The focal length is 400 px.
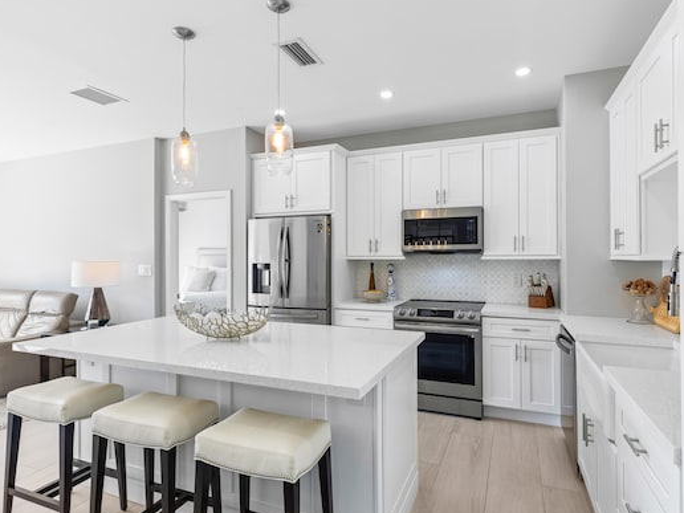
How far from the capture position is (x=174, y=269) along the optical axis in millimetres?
4722

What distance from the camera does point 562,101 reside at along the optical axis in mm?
3266

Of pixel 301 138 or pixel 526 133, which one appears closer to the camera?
pixel 526 133

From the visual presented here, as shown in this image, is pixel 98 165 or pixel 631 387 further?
pixel 98 165

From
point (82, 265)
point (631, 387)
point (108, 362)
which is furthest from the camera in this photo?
point (82, 265)

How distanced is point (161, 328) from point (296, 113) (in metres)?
2.44

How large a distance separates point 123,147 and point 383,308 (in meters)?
3.74

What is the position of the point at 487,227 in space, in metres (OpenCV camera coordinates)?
(1.35, -0.27, 3.66)

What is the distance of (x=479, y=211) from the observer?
360 centimetres

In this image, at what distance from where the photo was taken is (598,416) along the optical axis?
6.23ft

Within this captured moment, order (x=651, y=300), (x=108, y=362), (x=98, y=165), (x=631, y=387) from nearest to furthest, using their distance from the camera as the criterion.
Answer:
(x=631, y=387) → (x=108, y=362) → (x=651, y=300) → (x=98, y=165)

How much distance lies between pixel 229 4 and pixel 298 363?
2.05 metres

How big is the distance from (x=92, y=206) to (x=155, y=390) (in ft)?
13.0

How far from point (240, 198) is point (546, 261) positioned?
10.5ft

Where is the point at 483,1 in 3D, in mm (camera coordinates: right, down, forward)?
(806, -1447, 2277)

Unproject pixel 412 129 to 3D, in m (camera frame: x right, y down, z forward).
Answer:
(0.78, -1.38, 4.36)

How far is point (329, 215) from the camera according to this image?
4.03 m

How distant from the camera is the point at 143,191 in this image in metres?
4.80

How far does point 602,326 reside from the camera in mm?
2533

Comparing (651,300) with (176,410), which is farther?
(651,300)

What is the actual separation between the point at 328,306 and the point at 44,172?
4.53 m

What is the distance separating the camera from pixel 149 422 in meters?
1.66

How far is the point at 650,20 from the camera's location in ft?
7.86
